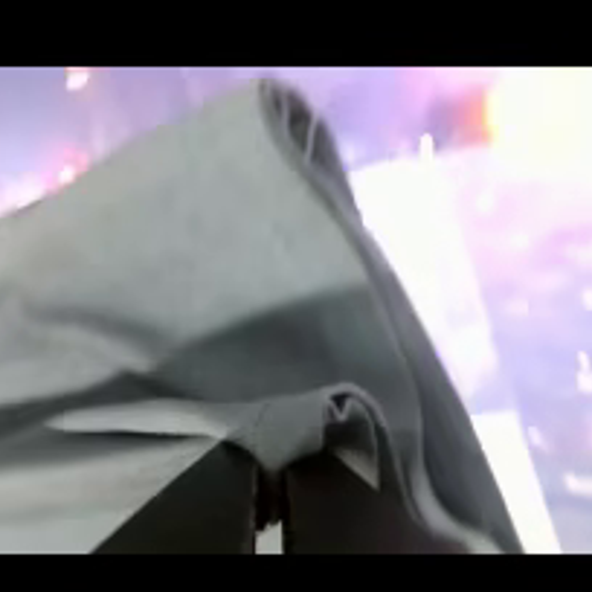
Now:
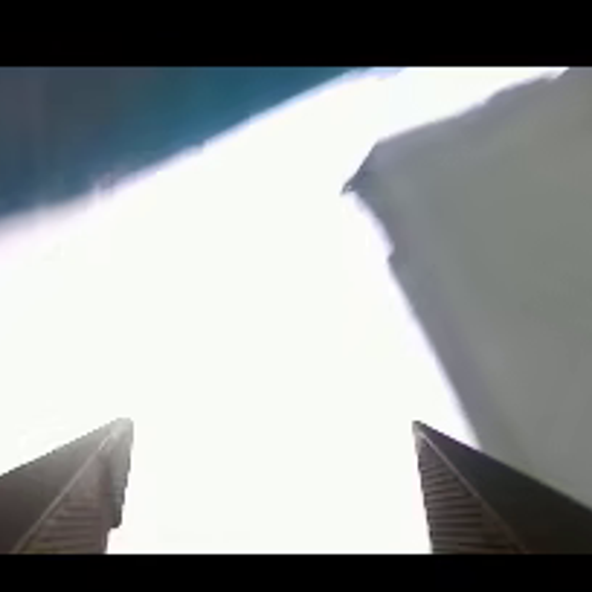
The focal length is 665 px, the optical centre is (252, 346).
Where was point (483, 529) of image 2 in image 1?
on the gripper
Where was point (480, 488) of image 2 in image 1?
on the gripper
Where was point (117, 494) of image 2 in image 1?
on the gripper
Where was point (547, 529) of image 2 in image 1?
on the gripper
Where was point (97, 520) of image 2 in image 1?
on the gripper
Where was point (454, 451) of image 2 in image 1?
on the gripper
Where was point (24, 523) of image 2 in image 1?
on the gripper
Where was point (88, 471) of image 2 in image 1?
on the gripper
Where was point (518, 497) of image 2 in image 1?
on the gripper
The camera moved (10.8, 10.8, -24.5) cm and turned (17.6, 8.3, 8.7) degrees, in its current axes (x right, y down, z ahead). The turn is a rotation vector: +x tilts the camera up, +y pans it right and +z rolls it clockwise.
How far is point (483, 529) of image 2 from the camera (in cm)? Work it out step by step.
In image 1: it moves with the camera, so can't triangulate
Depth ≈ 12.4 cm
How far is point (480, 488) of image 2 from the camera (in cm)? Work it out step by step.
In image 1: it moves with the camera, so can't triangulate
Depth ≈ 12.5 cm
